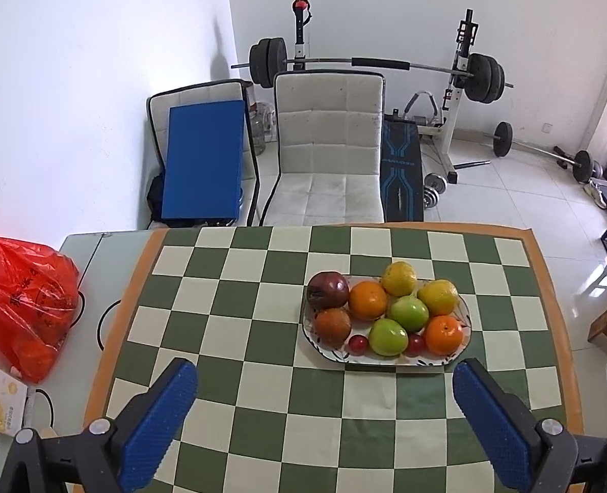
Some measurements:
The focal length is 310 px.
[request] Which one's further back, point <353, 136> or point <117, 91>?
[reply] point <353, 136>
[request] How much distance separates the camera from point <327, 465> in centimeters?
[reply] 35.6 centimeters
[request] So which is further, point <293, 220> or point <223, 297>?
[reply] point <293, 220>
[request] Estimate the true distance between point <223, 297> and point <327, 465>. Answer in centimeters.
[reply] 33.4 centimeters
[request] Is point <167, 48> or is point <319, 415> the farther one from the camera?
[reply] point <167, 48>
